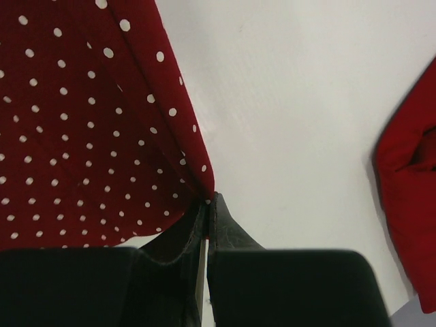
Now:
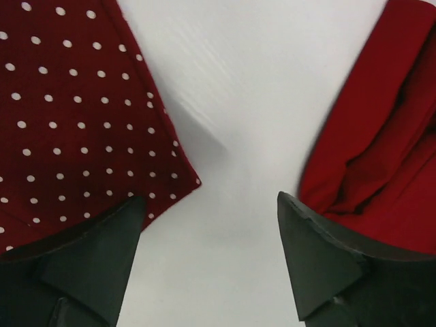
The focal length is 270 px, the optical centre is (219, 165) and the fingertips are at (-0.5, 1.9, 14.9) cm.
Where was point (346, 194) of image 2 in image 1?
[421, 156]
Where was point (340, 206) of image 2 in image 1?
[416, 165]
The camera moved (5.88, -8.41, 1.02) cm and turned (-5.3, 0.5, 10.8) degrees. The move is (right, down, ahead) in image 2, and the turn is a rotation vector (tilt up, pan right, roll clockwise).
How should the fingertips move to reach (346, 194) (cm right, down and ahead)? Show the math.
In image 1: (421, 156)
Lens distortion: small
Without the rotation = (421, 156) rotated by (5.3, -0.5, -10.8) degrees = (412, 93)
Parallax in y = 93 − 194 = -101 px
Pixels from centre = 93 − 165 = -72 px
Depth = (focal length × move down − pixels from centre × move ahead) ÷ parallax = (270 × (-8.41) − (-72) × 1.02) ÷ (-101) = (-2270.7 − (-73.44)) ÷ (-101) = -2197.26 ÷ (-101) = 21.8 cm
Right of the camera = (x − centre x) × depth ÷ focal length = (346 − 219) × 21.8 ÷ 270 = 10.3 cm
Down from the camera = (y − centre y) × depth ÷ focal length = (194 − 165) × 21.8 ÷ 270 = 2.3 cm
From the fingertips = (right, down, depth) − fingertips = (10.3, 2.3, 21.8) − (-0.5, 1.9, 14.9) = (10.8, 0.4, 6.9) cm
Would closing now pinch that exact spot? no
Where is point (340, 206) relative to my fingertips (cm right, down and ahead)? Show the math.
In image 1: (416, 165)
Lens distortion: small
Without the rotation = (416, 165) rotated by (5.3, -0.5, -10.8) degrees = (409, 103)
Parallax in y = 103 − 206 = -103 px
Pixels from centre = 103 − 165 = -62 px
Depth = (focal length × move down − pixels from centre × move ahead) ÷ parallax = (270 × (-8.41) − (-62) × 1.02) ÷ (-103) = (-2270.7 − (-63.24)) ÷ (-103) = -2207.46 ÷ (-103) = 21.4 cm
Right of the camera ≈ 9.8 cm
Down from the camera ≈ 3.3 cm
From the fingertips = (right, down, depth) − fingertips = (9.8, 3.3, 21.4) − (-0.5, 1.9, 14.9) = (10.3, 1.4, 6.5) cm
Would closing now pinch that exact spot? no
